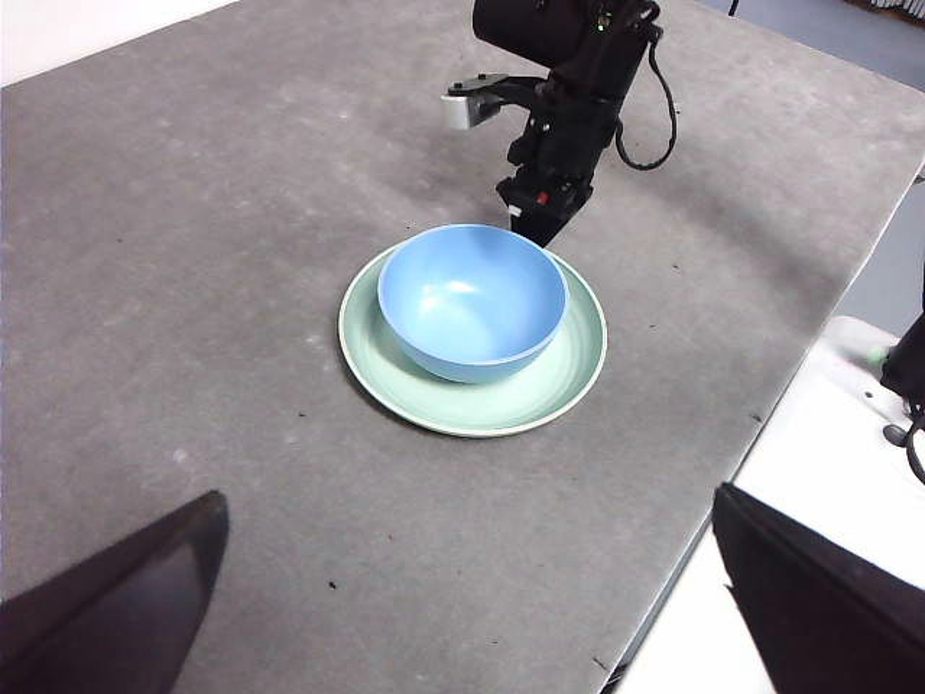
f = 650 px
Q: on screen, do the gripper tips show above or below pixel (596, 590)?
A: above
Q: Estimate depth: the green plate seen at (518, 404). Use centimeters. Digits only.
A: 47.0
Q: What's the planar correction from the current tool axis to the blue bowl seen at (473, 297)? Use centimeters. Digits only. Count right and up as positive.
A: (-0.1, -7.6)
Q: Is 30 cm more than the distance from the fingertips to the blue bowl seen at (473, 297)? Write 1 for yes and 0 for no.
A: 0
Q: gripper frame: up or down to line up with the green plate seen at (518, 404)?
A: down
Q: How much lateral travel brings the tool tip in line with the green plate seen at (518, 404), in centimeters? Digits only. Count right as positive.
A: 3.1
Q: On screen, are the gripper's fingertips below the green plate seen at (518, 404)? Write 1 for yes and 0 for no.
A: 1
